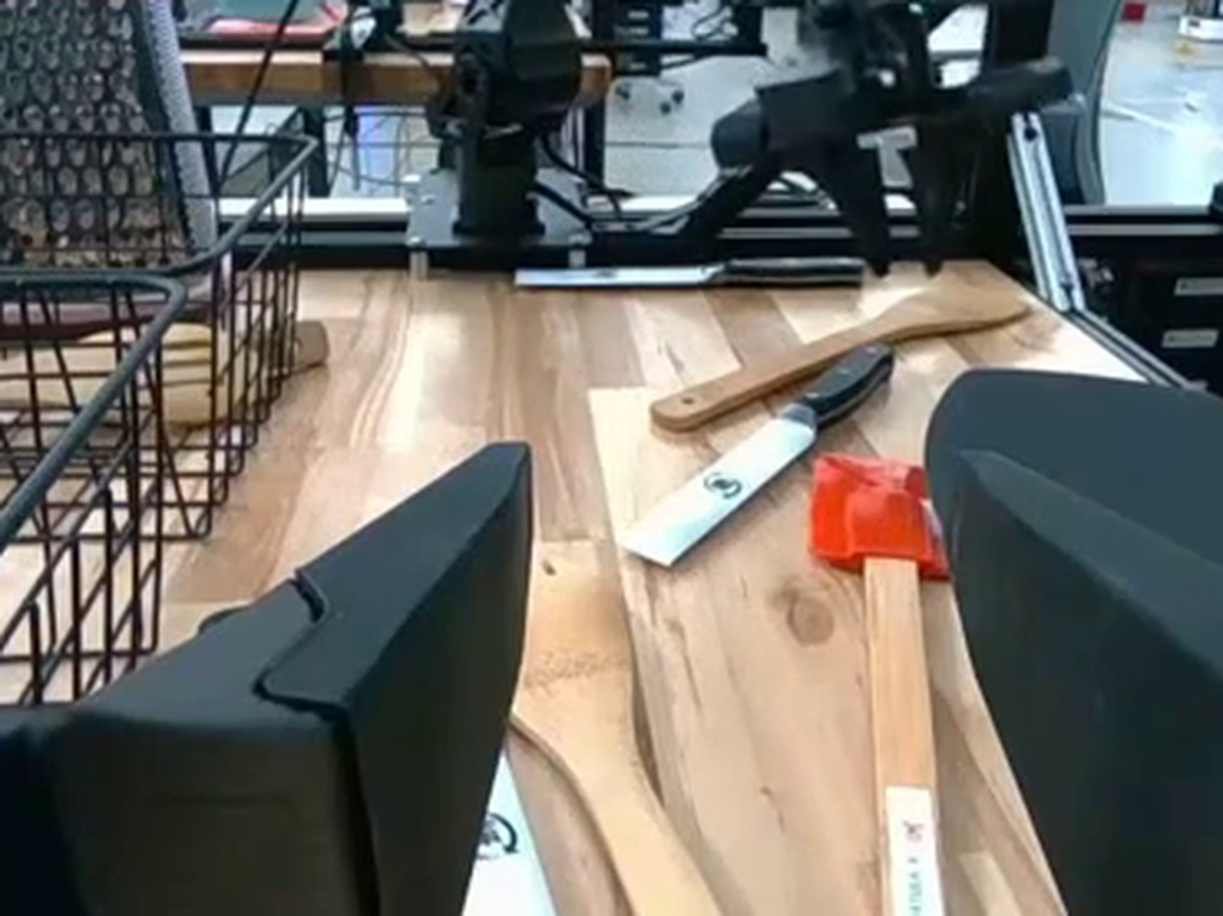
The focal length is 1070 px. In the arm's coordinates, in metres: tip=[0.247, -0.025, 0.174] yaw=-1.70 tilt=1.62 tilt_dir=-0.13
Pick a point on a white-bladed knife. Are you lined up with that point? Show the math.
White-bladed knife: at (728, 484)
Where the gripper would land if lowered vertically: below the image
Error right in the image ≈ 0.026 m
Error up in the image ≈ 0.331 m
Image right, in the arm's axes = (cos(yaw), sin(yaw)) = (cos(-1.70), sin(-1.70)) = (-0.129, -0.992)
Image up, in the arm's axes = (-sin(yaw), cos(yaw)) = (0.992, -0.129)
Move = error right × image right + error up × image up = 0.026 × (-0.129, -0.992) + 0.331 × (0.992, -0.129) = (0.325, -0.068) m
Goal = tip + move = (0.247, -0.025) + (0.325, -0.068) = (0.572, -0.093) m
Distance to move = √(0.325² + (-0.068)²) = 0.332 m
Lined up (within 0.02 m)? 0.332 ≥ 0.02, so no
